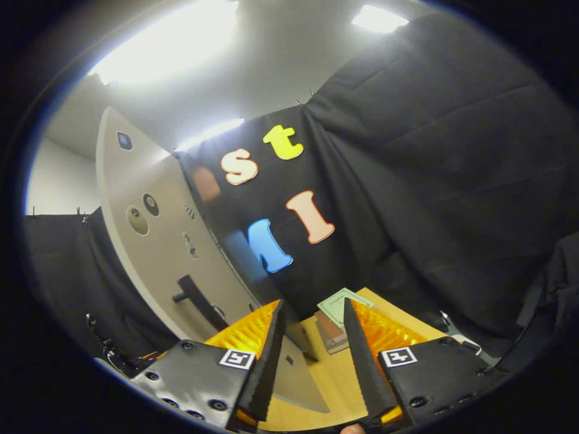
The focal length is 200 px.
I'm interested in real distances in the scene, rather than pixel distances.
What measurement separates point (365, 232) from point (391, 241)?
147 millimetres

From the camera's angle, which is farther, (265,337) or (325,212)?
(325,212)

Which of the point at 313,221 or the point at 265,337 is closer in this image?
the point at 265,337

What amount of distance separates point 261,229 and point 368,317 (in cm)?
63.7

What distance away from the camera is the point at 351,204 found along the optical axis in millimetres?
782

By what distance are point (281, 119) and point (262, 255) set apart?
700 mm

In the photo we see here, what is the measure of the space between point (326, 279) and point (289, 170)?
1.713ft

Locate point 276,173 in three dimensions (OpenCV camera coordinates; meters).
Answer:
(-0.054, -0.199, 0.757)

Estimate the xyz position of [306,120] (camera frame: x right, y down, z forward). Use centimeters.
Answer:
(6.8, -53.6, 83.9)

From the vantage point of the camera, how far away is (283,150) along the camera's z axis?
0.777 meters

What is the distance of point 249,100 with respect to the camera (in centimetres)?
81.3

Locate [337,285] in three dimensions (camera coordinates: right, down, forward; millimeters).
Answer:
(191, 318, 725)

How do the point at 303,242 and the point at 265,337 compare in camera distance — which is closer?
the point at 265,337

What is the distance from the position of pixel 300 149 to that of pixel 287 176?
161mm

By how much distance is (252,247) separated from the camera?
691 millimetres

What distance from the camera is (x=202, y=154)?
0.705 metres

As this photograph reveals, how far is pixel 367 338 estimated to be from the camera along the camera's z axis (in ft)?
0.231

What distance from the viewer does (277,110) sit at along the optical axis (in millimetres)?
836

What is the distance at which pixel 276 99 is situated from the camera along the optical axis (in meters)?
0.846

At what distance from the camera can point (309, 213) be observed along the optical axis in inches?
29.37

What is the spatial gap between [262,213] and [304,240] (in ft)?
0.648
